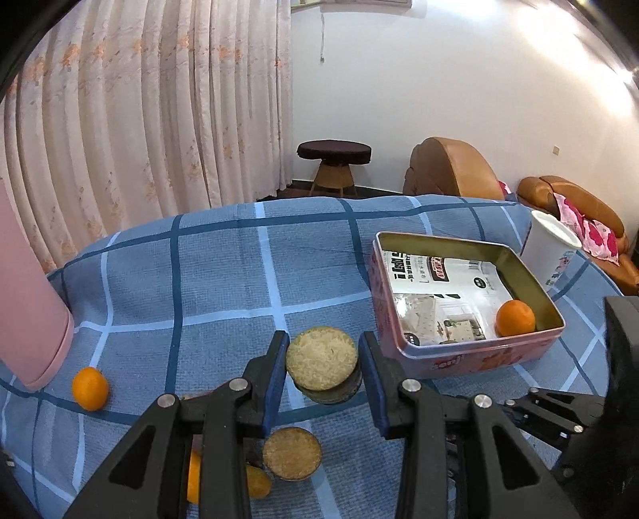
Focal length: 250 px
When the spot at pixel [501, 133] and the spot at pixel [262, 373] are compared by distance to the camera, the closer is the spot at pixel [262, 373].
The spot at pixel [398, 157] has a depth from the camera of 2.18 meters.
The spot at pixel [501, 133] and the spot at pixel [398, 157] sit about 1.19 meters from each other.
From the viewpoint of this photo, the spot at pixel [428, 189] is 1.44 meters away.
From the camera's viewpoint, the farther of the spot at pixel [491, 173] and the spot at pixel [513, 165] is the spot at pixel [513, 165].
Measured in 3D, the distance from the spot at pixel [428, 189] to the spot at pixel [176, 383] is 1.65 meters.
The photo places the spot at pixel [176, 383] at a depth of 0.16 meters.
